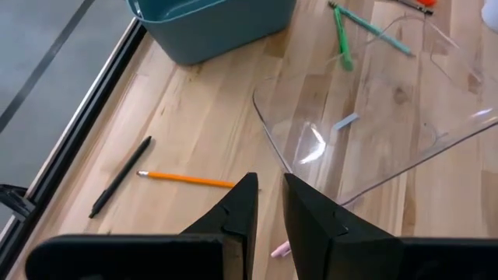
To line the hand up with the black pen at pixel <110, 190>, how far left or right, and how far up or down? Left by 22.2 cm / down by 14.1 cm
How far laterally do the gripper fingers have to travel to be aligned with the orange pencil? Left by 15.7 cm
how far in front of the tool tip is the black pen at pixel <110, 190>, along the approach Approximately 23.0 cm
How far ahead of the fingertips is the orange pencil, measured along the gripper's pointing direction? Approximately 24.4 cm
